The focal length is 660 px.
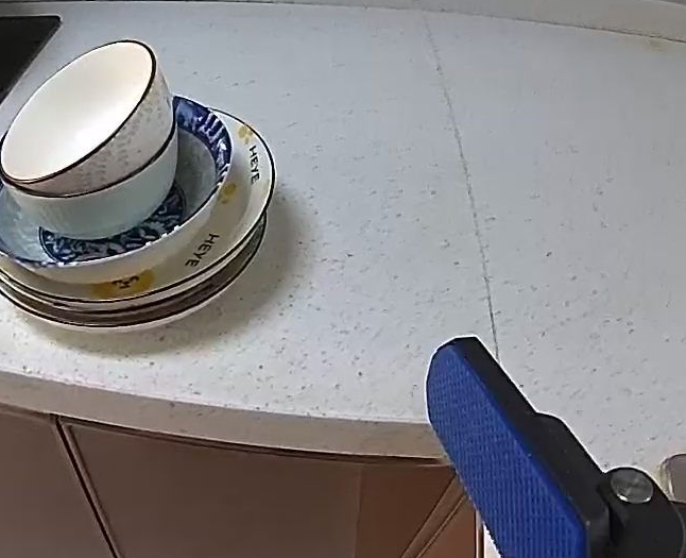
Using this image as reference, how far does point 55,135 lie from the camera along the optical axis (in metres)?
0.351

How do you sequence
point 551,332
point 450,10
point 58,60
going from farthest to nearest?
point 450,10
point 58,60
point 551,332

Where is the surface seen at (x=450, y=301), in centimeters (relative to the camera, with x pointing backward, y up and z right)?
(-46.8, -1.8, 7.9)

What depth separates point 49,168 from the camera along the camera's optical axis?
0.333 metres

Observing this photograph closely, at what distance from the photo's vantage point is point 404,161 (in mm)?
584

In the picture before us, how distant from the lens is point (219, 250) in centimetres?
39.1

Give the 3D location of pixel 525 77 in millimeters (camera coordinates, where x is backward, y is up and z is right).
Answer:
(-718, 221, 226)

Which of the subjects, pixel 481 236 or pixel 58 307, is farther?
pixel 481 236

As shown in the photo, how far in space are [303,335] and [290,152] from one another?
209 millimetres

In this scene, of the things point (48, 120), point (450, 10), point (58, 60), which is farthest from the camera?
point (450, 10)

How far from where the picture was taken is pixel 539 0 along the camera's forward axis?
0.835m

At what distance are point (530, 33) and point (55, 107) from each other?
0.663m

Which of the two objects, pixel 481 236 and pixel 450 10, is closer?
pixel 481 236

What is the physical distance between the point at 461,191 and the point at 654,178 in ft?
0.745

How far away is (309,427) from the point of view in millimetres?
397

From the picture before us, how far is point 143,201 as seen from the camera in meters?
0.376

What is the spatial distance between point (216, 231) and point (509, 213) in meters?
0.268

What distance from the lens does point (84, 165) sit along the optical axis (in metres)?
0.329

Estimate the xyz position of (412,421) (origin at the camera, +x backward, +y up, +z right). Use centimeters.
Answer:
(-39.4, -8.7, 4.6)

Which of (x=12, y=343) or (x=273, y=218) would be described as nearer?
(x=12, y=343)

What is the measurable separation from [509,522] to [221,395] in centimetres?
32.2

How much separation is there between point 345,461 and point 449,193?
0.816 ft

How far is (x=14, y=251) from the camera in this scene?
0.361 meters
